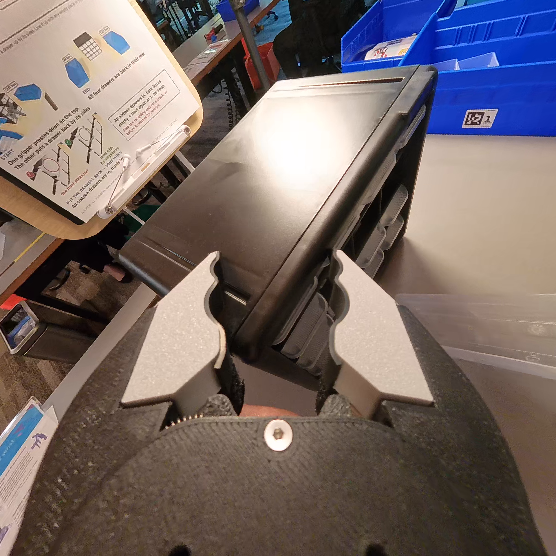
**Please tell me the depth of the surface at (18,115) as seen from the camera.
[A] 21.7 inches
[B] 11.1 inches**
B

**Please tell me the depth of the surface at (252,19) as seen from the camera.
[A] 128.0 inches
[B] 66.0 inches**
B

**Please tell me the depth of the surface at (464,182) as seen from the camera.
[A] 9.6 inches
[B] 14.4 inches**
B

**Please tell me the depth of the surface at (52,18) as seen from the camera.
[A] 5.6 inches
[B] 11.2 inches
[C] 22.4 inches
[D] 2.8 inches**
B

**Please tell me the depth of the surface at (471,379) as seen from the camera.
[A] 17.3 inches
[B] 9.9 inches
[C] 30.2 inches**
B

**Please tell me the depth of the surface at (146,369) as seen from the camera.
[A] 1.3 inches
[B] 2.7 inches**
B

